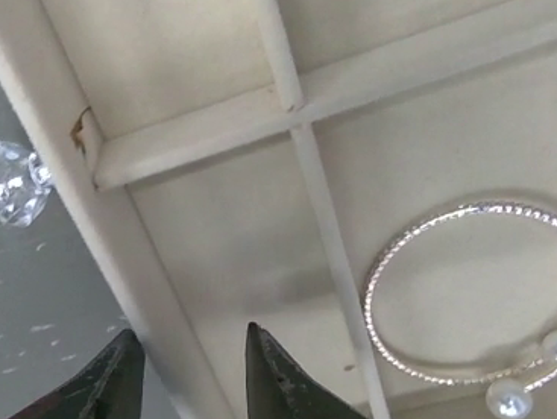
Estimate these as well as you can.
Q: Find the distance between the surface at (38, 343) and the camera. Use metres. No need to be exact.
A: 0.16 metres.
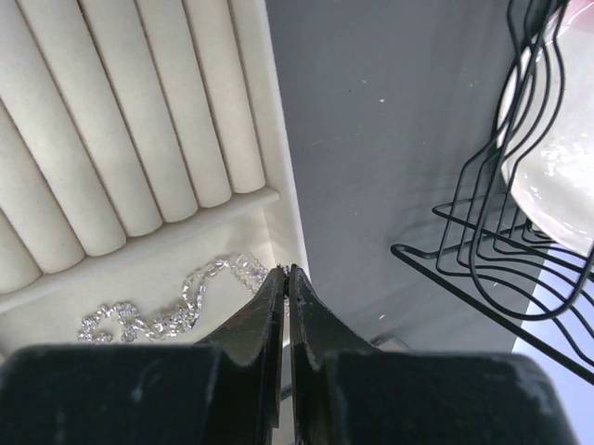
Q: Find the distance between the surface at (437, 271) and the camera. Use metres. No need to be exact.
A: 0.31 metres.
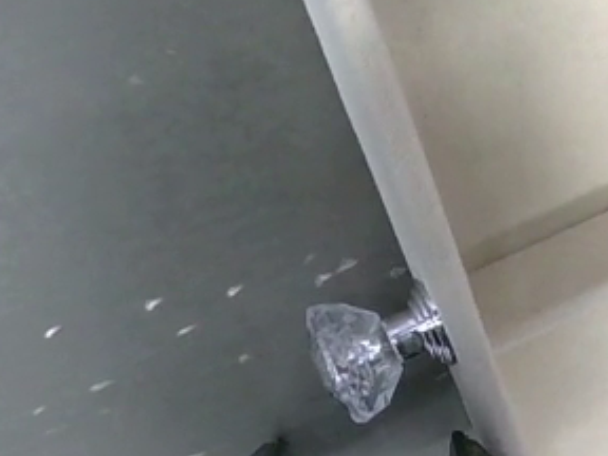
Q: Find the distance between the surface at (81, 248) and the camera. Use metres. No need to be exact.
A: 0.13 metres.
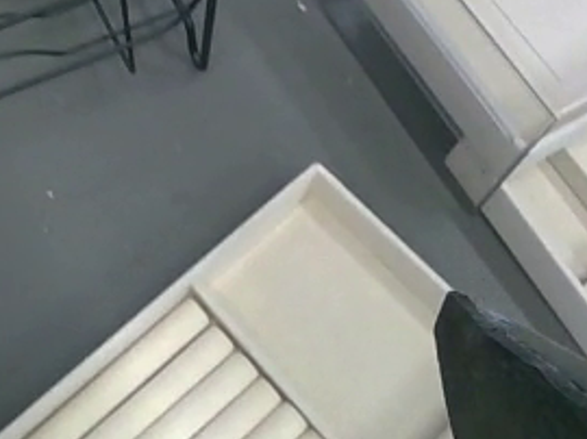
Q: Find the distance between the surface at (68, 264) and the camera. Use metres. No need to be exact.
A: 0.39 metres.
